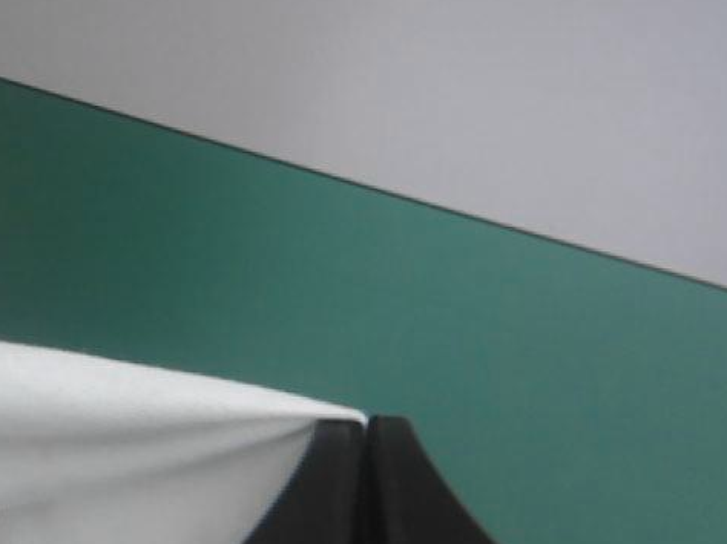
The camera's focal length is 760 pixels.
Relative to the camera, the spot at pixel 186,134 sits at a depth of 35.8 cm.
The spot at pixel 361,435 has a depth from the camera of 11.1 cm.
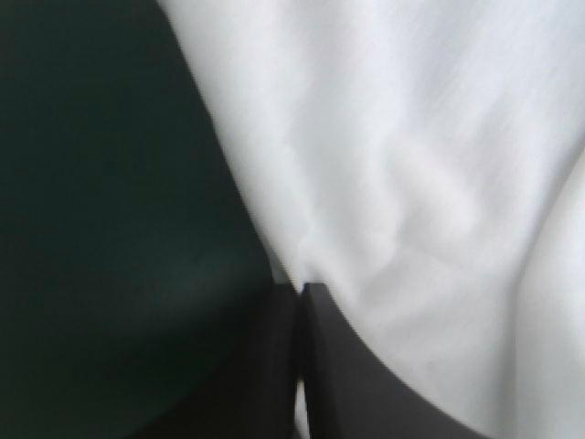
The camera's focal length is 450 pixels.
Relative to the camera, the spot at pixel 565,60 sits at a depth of 12.5 cm.
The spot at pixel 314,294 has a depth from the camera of 11.0 cm.
